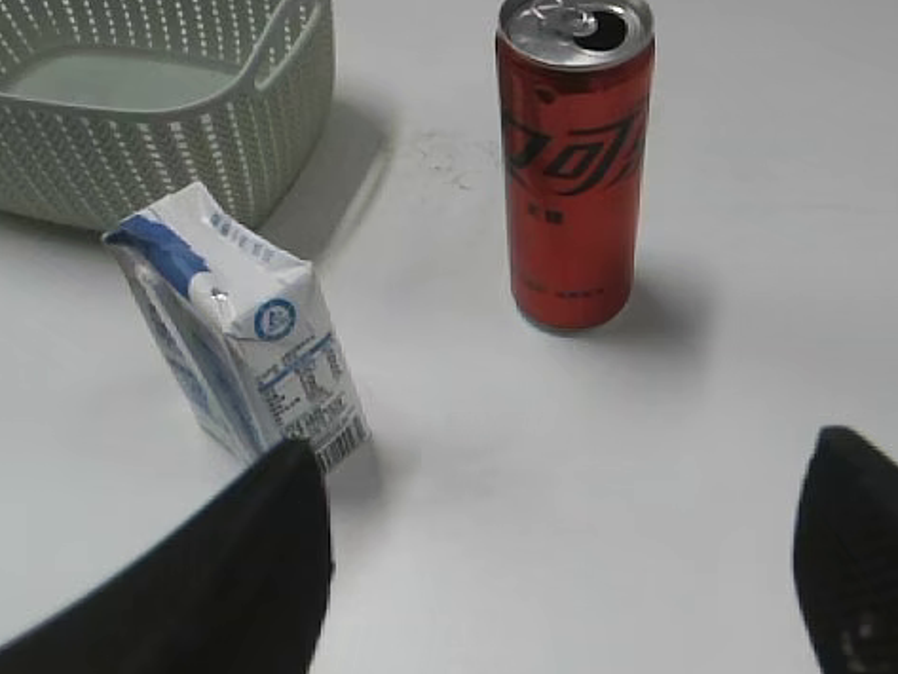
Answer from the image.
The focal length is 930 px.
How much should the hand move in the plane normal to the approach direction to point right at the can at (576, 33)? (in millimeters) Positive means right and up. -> [7, 30]
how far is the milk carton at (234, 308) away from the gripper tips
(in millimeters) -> 194
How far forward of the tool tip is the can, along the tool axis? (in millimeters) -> 226
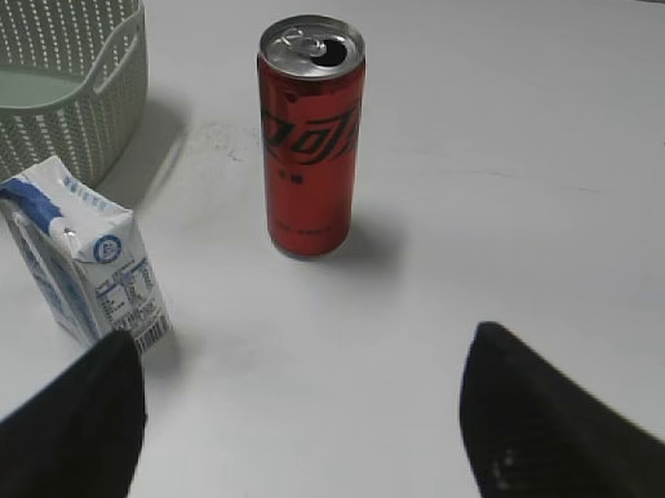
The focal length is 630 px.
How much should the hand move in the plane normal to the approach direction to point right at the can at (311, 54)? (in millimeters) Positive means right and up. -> [7, 30]
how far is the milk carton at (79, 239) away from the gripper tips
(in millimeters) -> 195
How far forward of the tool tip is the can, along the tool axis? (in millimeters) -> 226
